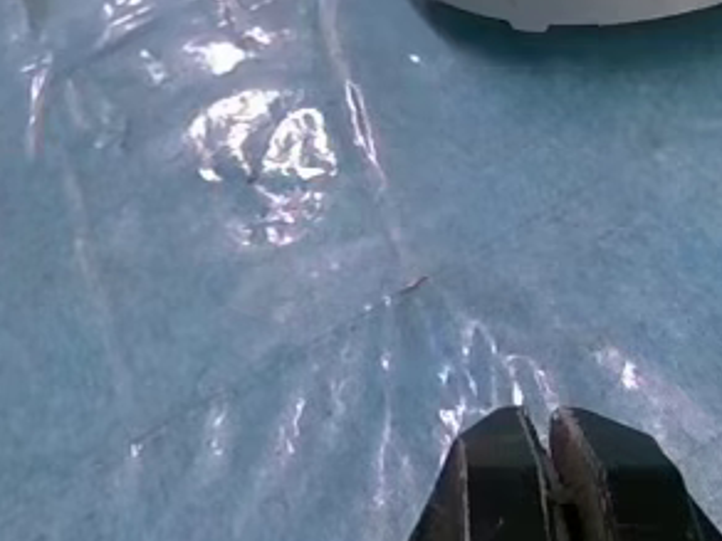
<question>Which is farther away in this picture, pixel (300, 33) or pixel (607, 67)?</question>
<answer>pixel (300, 33)</answer>
<question>Along the viewing direction, how far away is pixel (540, 181), in millimetres? Roughly is fine. Number only.</question>
<answer>137</answer>
<question>Camera-to-pixel (77, 156) range, in millimetres? Roughly is fine. Number only.</question>
<answer>176</answer>
<question>Which one is farther, camera-wise: pixel (579, 398) or pixel (53, 235)?</question>
<answer>pixel (53, 235)</answer>
